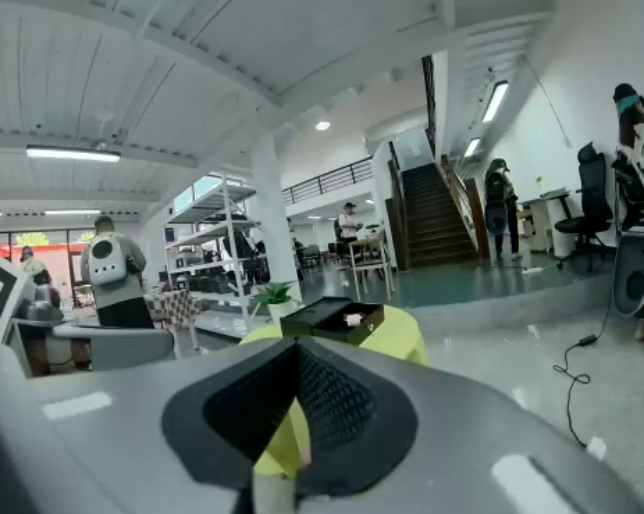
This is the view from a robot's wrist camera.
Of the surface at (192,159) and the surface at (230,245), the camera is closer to the surface at (230,245).
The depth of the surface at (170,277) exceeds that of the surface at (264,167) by 73 centimetres.
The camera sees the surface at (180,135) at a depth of 223 centimetres.
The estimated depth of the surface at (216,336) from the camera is 240 centimetres.
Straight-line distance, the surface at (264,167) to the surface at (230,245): 101 centimetres.
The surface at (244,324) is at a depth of 232 centimetres.
